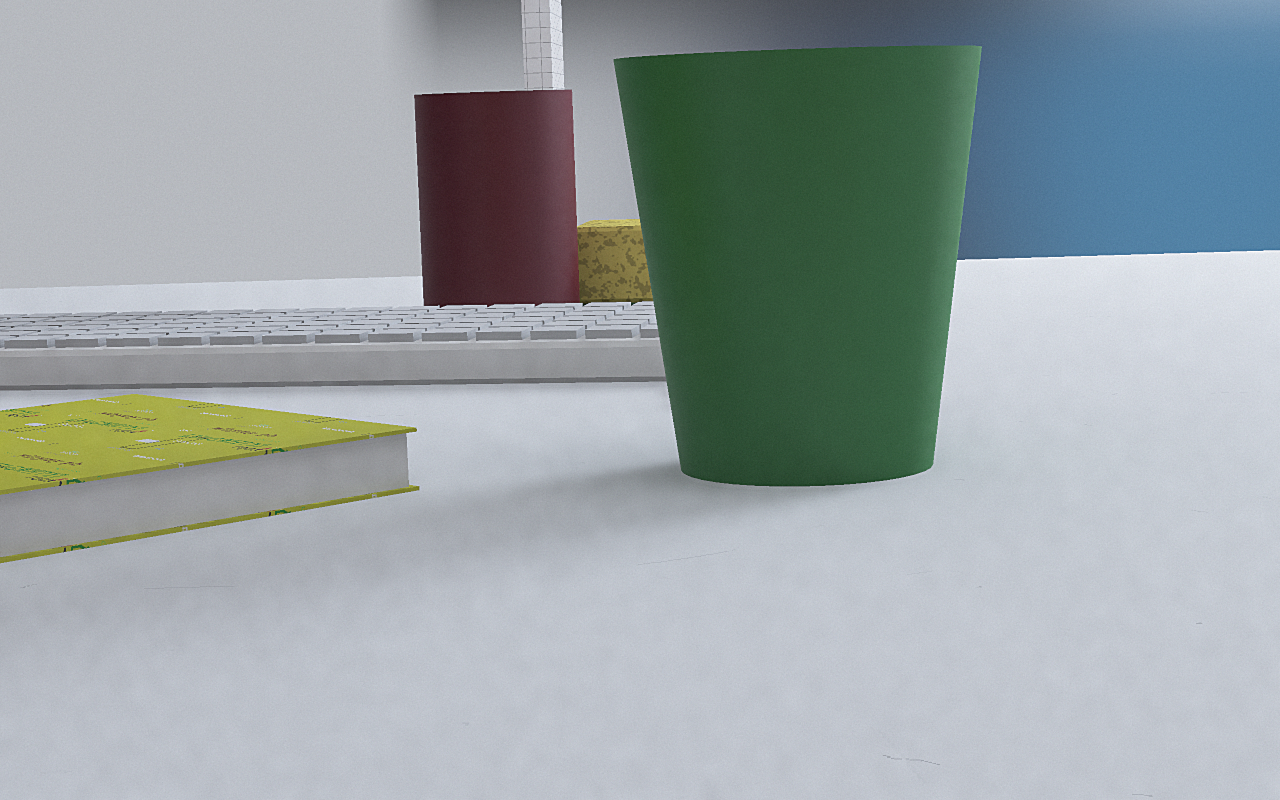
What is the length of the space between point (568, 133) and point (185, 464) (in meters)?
0.485

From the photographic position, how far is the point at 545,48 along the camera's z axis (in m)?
2.785

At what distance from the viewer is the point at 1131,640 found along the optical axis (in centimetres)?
38.4

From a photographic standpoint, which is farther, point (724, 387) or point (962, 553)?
point (724, 387)

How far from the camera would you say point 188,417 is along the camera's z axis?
59.5 centimetres

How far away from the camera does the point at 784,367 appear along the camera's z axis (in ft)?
1.781

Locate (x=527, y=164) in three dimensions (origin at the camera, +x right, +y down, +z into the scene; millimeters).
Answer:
(-47, -98, 961)

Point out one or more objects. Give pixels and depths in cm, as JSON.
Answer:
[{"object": "mug", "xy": [497, 197], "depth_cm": 95.9}]

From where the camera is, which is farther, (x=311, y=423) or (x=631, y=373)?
(x=631, y=373)

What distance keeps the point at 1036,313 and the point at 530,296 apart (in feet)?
0.698

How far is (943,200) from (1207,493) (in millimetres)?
93

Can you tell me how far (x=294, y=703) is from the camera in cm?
36.1

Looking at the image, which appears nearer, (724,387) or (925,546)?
(925,546)

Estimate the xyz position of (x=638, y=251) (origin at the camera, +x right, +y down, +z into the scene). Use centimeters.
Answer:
(-0.1, -6.5, 101.7)

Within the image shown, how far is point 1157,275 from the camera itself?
45.36 inches

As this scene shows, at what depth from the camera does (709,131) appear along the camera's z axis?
535 mm

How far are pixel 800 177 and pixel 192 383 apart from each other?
0.331 metres

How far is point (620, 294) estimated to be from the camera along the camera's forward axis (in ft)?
3.346
